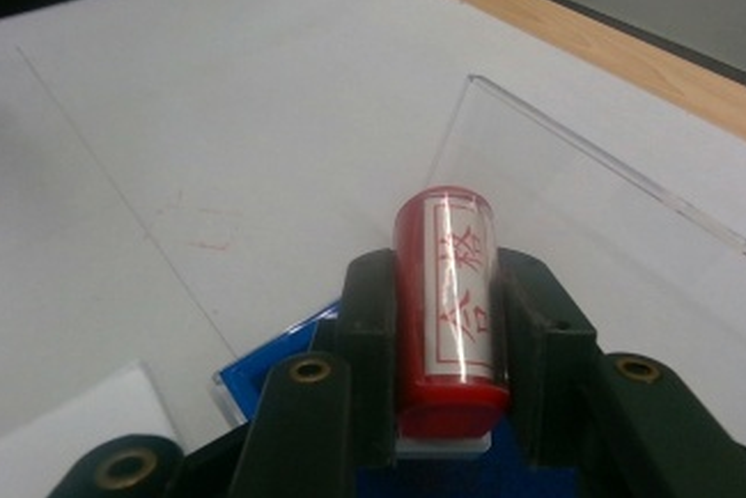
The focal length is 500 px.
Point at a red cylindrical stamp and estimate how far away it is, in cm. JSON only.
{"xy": [451, 388], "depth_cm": 8.2}
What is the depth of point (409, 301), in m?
0.092
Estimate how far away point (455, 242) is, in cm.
9.7
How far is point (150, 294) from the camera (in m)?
0.220
